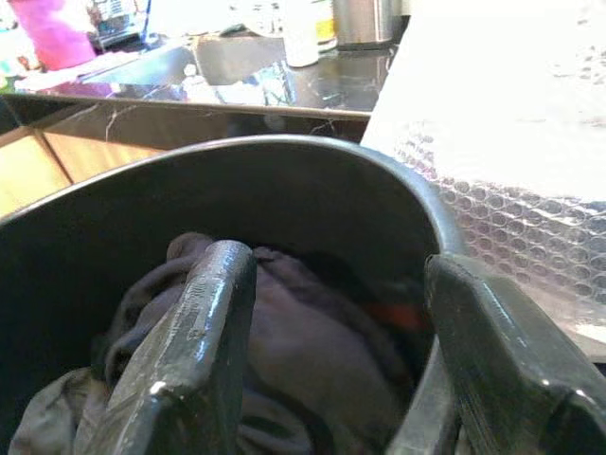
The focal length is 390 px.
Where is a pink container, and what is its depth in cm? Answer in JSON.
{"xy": [53, 28], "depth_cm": 107.7}
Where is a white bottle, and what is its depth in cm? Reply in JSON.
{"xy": [301, 28], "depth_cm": 67.1}
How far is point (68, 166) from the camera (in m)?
1.081
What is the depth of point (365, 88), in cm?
53.8
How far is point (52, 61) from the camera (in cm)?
111.0
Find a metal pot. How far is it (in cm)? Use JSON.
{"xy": [365, 19], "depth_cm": 68.7}
